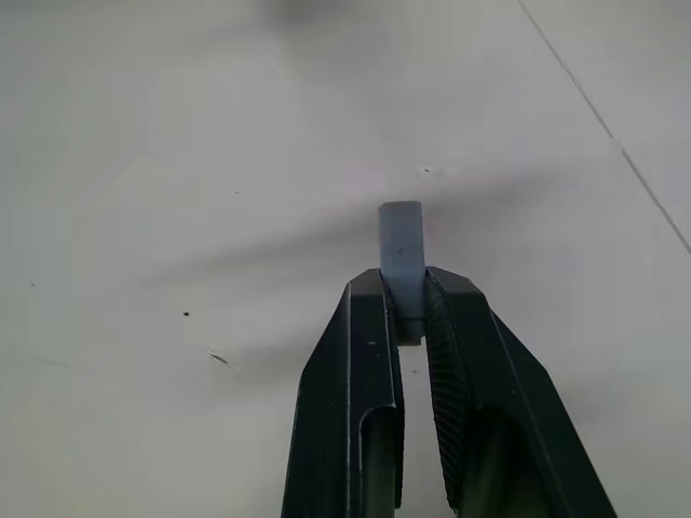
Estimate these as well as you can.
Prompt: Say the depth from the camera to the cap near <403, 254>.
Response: The cap near <403, 254> sits about 9.3 centimeters away.

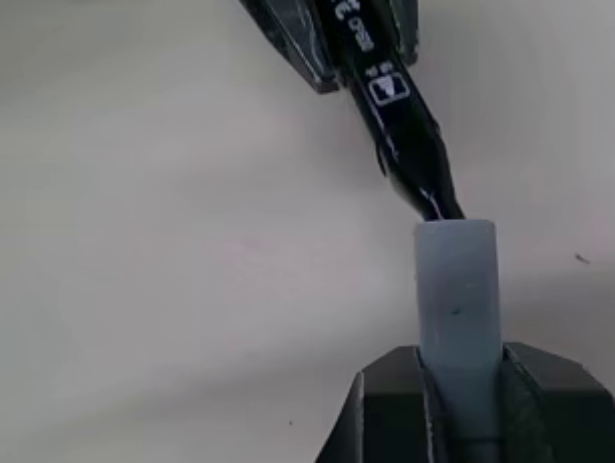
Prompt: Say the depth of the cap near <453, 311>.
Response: The cap near <453, 311> sits about 9.4 centimeters away.

